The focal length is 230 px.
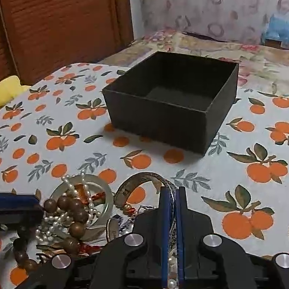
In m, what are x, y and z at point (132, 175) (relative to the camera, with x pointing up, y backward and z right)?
(-0.032, -0.235, -0.013)

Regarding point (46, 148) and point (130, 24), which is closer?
point (46, 148)

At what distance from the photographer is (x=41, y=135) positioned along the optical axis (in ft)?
1.024

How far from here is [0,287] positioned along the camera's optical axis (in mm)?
153

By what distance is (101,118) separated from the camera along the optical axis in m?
0.320

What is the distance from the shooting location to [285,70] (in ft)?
3.208

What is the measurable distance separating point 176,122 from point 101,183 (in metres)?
0.095

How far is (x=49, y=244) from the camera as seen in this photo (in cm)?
18.6

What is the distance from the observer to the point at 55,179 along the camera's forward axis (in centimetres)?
24.7

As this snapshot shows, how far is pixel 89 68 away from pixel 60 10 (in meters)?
0.724

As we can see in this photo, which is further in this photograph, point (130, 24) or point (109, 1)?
point (130, 24)

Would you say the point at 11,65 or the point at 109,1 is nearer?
the point at 11,65

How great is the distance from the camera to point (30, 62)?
35.09 inches

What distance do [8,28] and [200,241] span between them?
1.004m

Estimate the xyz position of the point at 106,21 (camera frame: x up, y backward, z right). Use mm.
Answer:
(721, -1225, -243)

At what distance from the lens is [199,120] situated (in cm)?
21.1

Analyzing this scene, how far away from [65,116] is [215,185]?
0.795ft

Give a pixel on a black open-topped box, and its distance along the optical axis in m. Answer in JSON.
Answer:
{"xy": [174, 106], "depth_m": 0.217}
